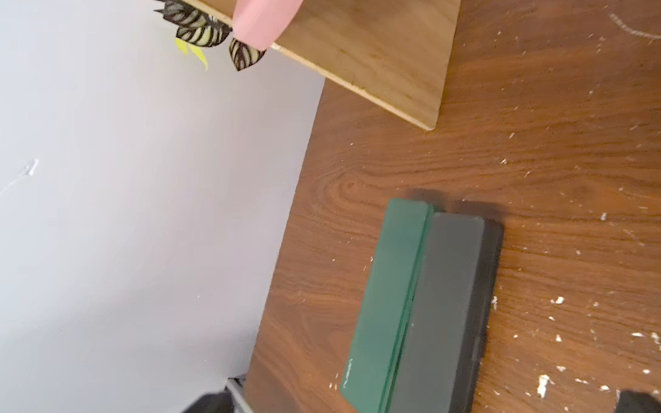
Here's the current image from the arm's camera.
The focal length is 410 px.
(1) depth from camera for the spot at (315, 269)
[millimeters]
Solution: Roughly 611 millimeters from the viewpoint.
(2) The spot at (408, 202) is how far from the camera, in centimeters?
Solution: The spot at (408, 202) sits about 41.5 centimeters away.
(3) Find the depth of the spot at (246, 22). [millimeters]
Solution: About 258 millimeters.
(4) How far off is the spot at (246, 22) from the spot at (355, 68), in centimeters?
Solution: ~16.6 centimeters
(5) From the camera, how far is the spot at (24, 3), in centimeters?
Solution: It's 62.0 centimeters away.
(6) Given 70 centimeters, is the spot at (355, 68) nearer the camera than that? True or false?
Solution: True.
